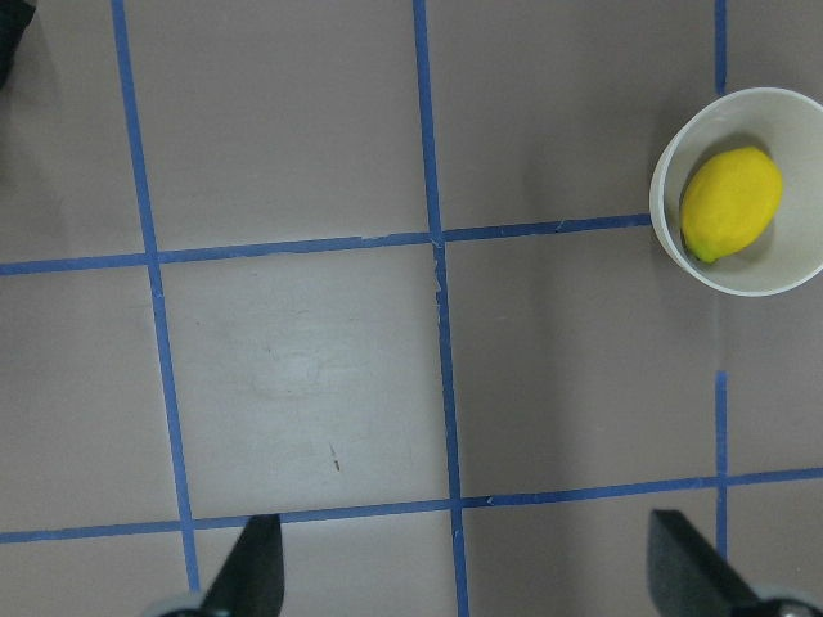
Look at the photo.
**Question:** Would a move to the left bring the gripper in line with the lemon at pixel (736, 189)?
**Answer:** no

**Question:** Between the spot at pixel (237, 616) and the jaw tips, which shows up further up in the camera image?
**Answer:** the jaw tips

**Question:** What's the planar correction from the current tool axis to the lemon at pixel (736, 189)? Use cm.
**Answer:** right by 22.3, then up by 11.5

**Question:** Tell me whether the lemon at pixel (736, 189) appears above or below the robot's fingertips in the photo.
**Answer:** above

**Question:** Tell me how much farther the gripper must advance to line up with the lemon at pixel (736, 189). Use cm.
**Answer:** 29.8

